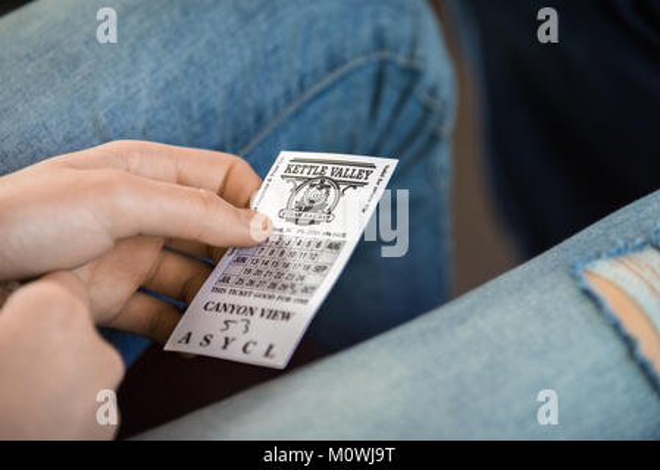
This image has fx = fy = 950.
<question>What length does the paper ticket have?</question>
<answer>3.6 in</answer>
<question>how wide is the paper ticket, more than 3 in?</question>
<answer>no</answer>
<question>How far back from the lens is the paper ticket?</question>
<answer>13.9 in</answer>
